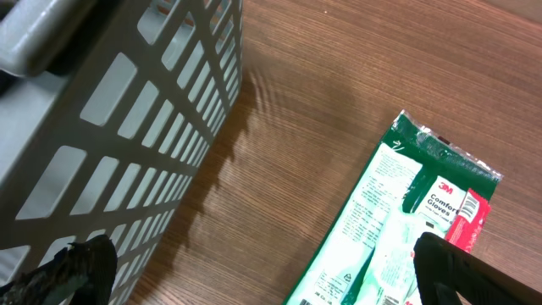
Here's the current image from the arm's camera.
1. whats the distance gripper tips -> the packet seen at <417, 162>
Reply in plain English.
Looks like 284 mm.
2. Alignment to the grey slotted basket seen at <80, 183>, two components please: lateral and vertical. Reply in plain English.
Roughly 80 mm left and 11 mm up.
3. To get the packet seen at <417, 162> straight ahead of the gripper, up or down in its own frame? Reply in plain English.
It's down in the gripper's frame.
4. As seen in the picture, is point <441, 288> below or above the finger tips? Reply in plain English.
Point <441, 288> appears below the finger tips in the picture.
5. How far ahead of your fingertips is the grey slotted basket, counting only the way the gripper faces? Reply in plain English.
Roughly 26 mm ahead of the tips.
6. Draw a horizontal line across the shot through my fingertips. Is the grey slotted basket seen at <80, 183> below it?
No.
